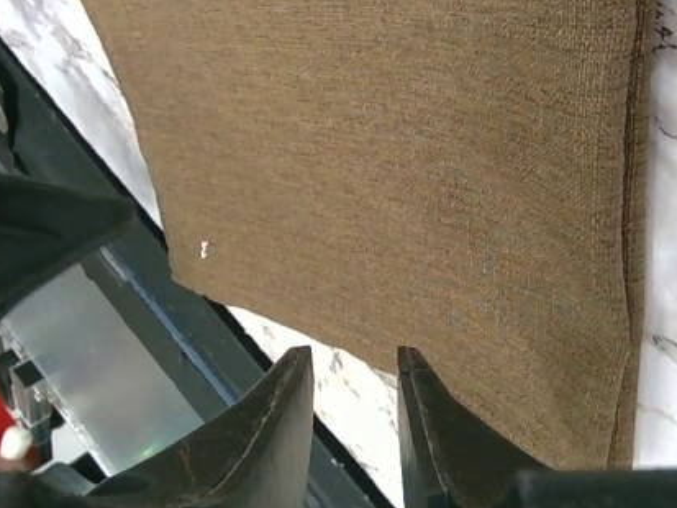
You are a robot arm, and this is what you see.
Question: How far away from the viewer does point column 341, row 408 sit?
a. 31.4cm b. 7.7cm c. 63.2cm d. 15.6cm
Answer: a

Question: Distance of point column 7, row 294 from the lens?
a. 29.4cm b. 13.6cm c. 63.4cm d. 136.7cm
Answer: a

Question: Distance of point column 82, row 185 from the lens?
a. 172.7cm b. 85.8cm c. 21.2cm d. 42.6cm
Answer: d

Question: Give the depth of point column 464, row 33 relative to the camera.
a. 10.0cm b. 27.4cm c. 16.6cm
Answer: c

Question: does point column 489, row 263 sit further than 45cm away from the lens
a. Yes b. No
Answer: b

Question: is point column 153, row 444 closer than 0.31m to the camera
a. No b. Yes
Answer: a

